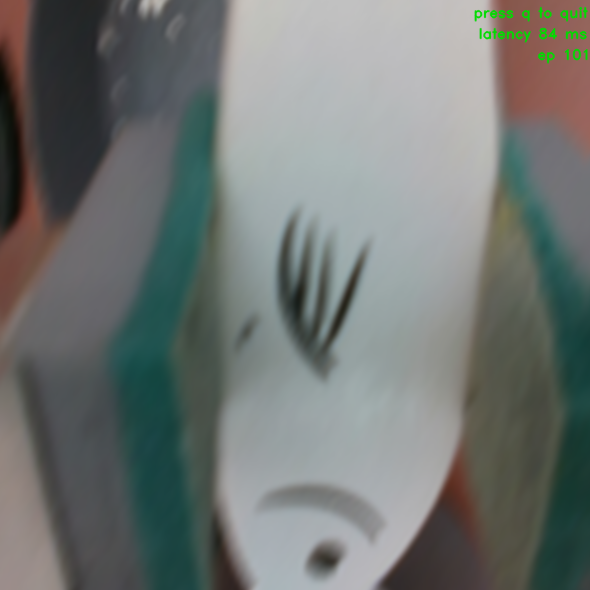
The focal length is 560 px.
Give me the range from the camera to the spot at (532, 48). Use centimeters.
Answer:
about 24.7 cm
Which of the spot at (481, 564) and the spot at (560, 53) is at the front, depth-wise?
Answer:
the spot at (560, 53)
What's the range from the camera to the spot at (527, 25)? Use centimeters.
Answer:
about 24.4 cm
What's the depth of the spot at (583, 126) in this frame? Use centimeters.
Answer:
about 25.7 cm
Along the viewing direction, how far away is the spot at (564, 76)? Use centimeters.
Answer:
about 25.1 cm
